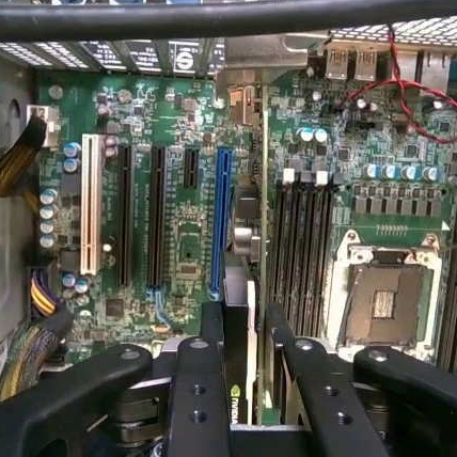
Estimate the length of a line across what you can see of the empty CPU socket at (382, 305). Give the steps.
True size: about 5.0 cm
Endpoints: (347, 304), (417, 306)
Size in the image = sqrt((417 - 347)^2 + (306 - 304)^2) = 70 px
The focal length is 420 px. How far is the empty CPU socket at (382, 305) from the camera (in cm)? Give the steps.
Depth = focal length * true size / size in the image = 420 * 5.0 / 70 = 30.0 cm
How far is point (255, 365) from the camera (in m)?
0.147
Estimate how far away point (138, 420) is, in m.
0.098
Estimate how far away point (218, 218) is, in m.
0.264
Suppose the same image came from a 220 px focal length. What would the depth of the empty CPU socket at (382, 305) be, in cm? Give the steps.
Depth = focal length * true size / size in the image = 220 * 5.0 / 70 = 15.7 cm
